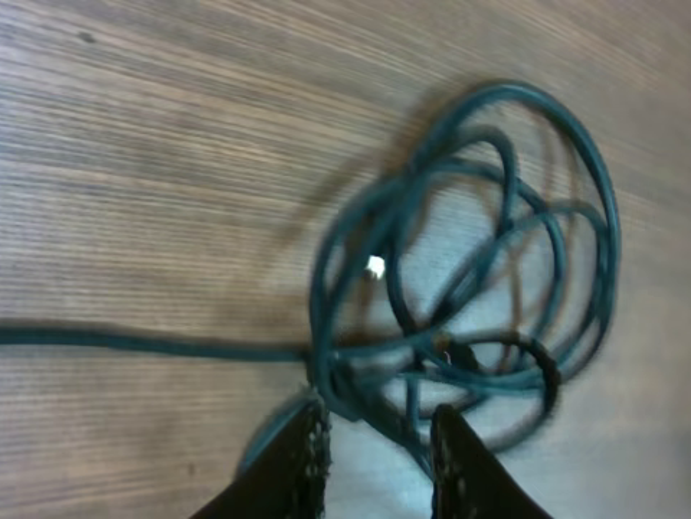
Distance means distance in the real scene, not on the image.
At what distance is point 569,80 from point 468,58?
0.06m

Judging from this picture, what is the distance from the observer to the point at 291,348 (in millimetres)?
183

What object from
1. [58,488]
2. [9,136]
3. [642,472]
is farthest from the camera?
[642,472]

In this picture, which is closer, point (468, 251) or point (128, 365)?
point (128, 365)

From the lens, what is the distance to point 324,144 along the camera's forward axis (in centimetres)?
17.4

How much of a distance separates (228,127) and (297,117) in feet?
0.08

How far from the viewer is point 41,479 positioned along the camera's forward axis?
157mm

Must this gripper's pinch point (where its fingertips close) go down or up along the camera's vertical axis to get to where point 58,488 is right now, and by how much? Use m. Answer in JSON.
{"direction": "down", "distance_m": 0.040}

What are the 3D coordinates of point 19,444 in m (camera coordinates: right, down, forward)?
(-0.100, 0.057, 0.152)

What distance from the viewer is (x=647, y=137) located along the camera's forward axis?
24.8 cm

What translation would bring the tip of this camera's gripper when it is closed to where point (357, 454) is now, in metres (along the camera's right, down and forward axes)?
(-0.002, 0.052, 0.111)

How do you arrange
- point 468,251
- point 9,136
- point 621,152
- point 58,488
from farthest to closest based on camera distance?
point 621,152 → point 468,251 → point 58,488 → point 9,136

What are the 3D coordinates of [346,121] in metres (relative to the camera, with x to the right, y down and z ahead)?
(0.001, -0.051, 0.175)

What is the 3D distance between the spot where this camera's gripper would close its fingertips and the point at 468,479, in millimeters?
34

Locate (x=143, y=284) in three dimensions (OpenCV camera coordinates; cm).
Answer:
(-6.6, 0.8, 15.8)

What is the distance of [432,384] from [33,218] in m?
0.17

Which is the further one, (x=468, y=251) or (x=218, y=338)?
(x=468, y=251)

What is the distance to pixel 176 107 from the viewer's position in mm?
152

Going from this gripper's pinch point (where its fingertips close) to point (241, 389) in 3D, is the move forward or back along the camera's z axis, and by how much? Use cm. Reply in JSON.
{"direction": "forward", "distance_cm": 8.4}

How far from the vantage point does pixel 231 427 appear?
180 millimetres

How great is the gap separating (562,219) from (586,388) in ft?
0.36

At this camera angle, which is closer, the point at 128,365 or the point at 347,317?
the point at 128,365

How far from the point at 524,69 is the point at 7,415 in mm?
233

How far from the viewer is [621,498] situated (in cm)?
30.6

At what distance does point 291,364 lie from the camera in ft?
0.61

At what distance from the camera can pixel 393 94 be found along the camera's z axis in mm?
181

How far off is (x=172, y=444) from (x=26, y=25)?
137 millimetres
